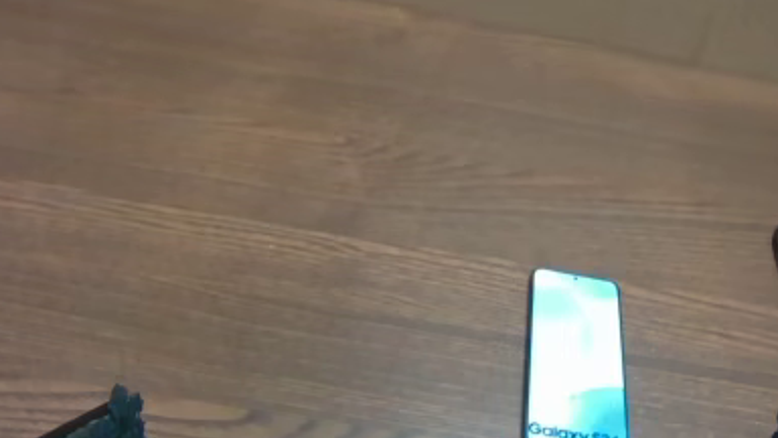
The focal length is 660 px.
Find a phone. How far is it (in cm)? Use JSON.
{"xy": [578, 416], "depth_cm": 46.8}
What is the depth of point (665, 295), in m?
0.570
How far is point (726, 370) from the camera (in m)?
0.528
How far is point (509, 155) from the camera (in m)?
0.657
